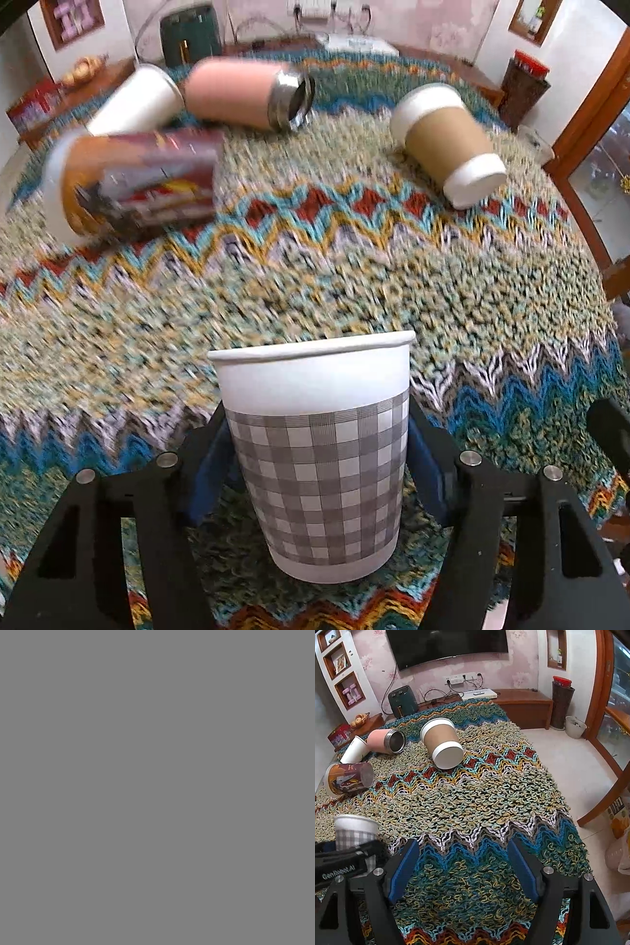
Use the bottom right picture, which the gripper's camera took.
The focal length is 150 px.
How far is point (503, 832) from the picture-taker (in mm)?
190

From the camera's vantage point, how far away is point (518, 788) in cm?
22.8

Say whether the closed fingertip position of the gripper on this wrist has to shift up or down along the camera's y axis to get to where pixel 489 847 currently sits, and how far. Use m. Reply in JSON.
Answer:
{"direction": "down", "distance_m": 0.029}

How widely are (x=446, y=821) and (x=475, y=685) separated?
1.600m

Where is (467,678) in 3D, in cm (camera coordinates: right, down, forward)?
(-3.2, -113.5, 124.7)

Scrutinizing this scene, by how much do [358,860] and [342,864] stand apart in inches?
0.79

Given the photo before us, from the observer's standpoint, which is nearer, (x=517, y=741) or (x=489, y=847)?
(x=489, y=847)

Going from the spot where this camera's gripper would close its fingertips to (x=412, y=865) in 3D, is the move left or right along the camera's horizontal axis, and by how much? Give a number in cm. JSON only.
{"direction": "left", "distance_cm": 3.5}

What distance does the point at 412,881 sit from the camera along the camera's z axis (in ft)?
0.520

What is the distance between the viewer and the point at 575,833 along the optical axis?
6.75 inches

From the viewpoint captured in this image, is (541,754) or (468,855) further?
(541,754)

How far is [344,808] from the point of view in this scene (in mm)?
247

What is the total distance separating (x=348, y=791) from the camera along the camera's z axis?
0.247 meters

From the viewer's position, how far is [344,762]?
11.46 inches

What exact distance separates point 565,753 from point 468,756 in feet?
4.319

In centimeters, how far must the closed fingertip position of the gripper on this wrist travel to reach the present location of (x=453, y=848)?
7.1

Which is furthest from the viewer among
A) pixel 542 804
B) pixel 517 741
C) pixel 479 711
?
pixel 479 711

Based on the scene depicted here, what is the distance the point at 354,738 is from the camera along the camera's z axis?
0.309 m

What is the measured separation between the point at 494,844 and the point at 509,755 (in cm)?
16.8

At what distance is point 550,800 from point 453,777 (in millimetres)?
162

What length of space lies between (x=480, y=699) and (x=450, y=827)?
46.0 cm

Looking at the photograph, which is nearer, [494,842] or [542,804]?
[494,842]

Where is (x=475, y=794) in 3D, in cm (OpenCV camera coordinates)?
(0.5, 1.1, 23.2)

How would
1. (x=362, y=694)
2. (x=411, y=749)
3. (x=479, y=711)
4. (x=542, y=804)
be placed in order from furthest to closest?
(x=362, y=694)
(x=479, y=711)
(x=411, y=749)
(x=542, y=804)

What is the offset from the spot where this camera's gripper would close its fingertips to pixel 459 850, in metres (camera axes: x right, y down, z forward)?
(-0.010, 0.034, 0.057)

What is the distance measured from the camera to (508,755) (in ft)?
0.896

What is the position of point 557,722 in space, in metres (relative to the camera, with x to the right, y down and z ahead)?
(0.951, -0.742, 1.369)
